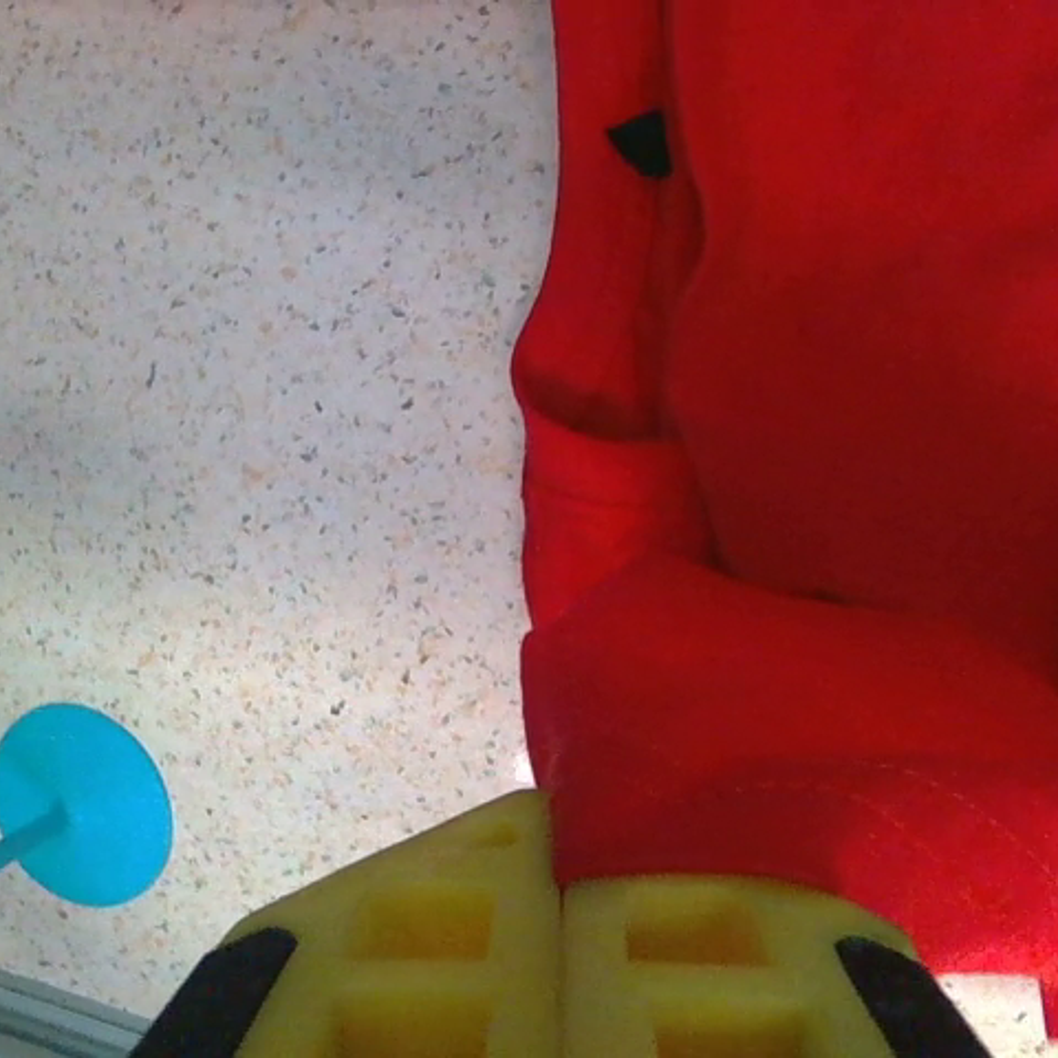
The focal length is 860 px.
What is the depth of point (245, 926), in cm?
6.4
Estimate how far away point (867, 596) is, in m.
0.214
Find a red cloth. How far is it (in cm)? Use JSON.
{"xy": [911, 362], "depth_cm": 20.8}
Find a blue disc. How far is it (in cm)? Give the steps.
Location: (62, 754)
Edges: (31, 713), (134, 896)
Apparent size = sqrt((134 - 31)**2 + (896 - 713)**2) = 210 px
True size ~ 7.4 cm
Distance = focal length * true size / apparent size = 860 * 7.4 / 210 = 30.3 cm
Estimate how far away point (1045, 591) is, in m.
0.208
